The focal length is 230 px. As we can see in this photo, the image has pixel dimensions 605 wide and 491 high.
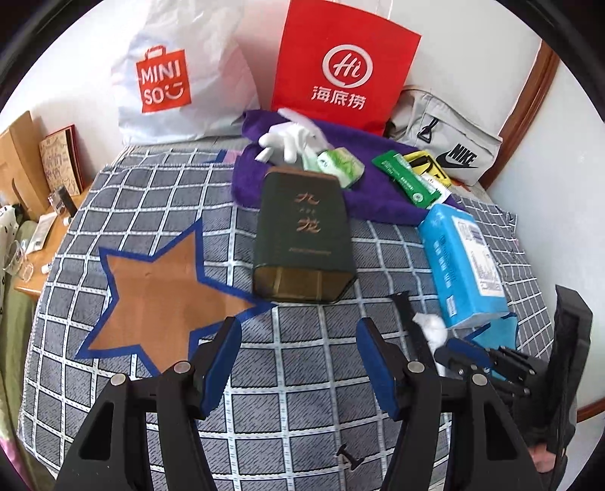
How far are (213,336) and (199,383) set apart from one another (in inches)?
4.78

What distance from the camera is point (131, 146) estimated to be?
300 millimetres

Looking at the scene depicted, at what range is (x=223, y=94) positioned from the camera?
25.7 cm

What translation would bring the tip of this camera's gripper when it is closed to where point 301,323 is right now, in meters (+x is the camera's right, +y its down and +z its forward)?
(0.003, 0.020, 0.075)

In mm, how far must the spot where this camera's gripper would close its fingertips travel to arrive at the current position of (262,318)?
79

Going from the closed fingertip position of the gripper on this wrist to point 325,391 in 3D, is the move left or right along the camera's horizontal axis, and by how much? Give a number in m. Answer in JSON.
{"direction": "right", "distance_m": 0.022}

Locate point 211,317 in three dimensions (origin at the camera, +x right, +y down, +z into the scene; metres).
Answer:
(-0.076, 0.048, 0.190)

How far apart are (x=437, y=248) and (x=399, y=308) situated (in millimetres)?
100

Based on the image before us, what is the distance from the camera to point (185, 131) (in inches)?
11.57

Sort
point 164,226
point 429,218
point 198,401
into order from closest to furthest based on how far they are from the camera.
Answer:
point 198,401 → point 164,226 → point 429,218

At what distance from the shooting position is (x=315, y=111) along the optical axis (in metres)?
0.357

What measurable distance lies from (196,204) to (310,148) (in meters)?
0.159

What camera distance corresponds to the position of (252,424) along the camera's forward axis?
14.8 centimetres

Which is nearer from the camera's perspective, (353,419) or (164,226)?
(353,419)

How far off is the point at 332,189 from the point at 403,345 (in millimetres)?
173

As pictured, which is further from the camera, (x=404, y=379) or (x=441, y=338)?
(x=441, y=338)

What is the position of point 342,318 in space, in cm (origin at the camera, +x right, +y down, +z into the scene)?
(4.1, 5.4, 21.4)

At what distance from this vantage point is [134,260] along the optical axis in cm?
19.8

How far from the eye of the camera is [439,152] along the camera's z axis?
0.399 m

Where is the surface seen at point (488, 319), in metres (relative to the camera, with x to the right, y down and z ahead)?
(0.233, 0.070, 0.210)

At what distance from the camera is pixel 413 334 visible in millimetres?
214

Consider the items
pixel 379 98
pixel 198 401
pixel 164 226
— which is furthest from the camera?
pixel 379 98

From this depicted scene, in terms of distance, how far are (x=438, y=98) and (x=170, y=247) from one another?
54.0 cm

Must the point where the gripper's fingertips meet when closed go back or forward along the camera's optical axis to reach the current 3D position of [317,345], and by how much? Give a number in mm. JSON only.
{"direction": "forward", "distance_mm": 66}

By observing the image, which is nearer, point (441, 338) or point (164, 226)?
point (441, 338)

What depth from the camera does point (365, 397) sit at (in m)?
0.176

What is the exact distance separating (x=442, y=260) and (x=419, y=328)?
3.78 inches
